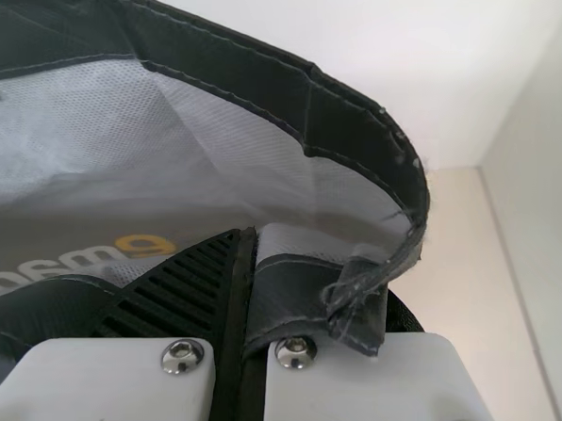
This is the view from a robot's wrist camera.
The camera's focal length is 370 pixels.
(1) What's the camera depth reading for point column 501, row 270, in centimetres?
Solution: 43.9 cm.
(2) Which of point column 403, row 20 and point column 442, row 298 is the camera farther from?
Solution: Point column 442, row 298.
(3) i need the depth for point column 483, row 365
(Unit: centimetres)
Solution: 38.9 cm.
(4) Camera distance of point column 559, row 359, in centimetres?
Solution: 35.9 cm.
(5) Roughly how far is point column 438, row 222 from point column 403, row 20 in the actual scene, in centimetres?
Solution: 25.7 cm.
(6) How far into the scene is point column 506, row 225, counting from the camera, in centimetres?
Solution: 45.3 cm.
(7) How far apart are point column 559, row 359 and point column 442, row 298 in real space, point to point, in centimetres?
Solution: 12.2 cm.
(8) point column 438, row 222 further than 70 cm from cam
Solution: Nope.
